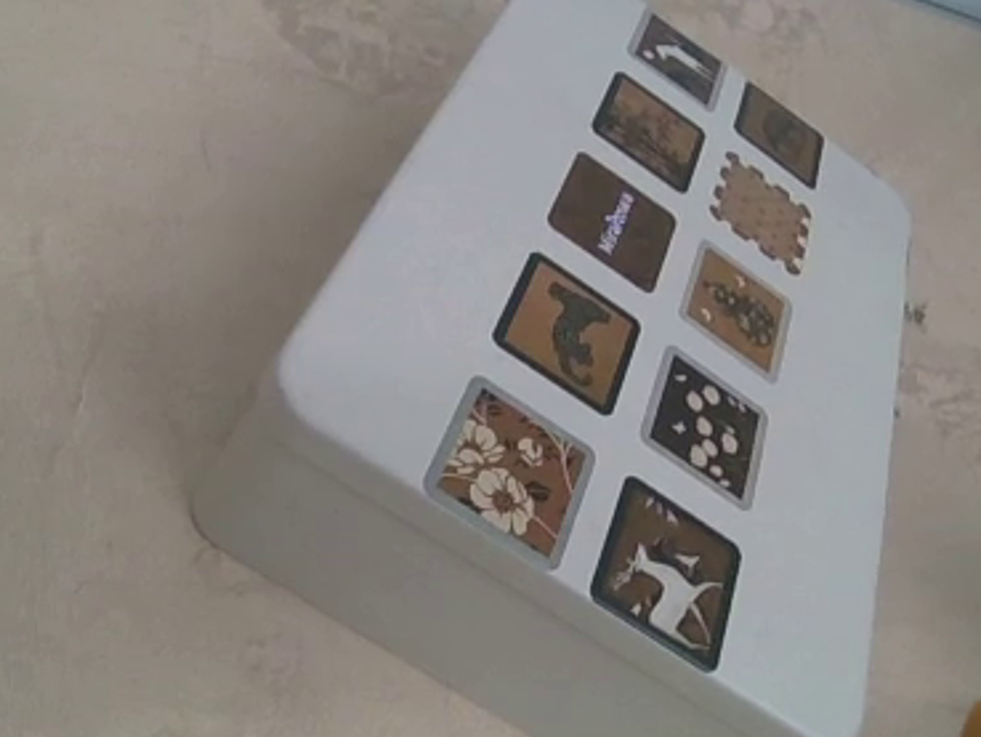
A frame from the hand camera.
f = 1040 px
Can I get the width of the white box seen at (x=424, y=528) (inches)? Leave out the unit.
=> 7.0
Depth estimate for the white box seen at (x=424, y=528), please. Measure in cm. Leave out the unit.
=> 25.2
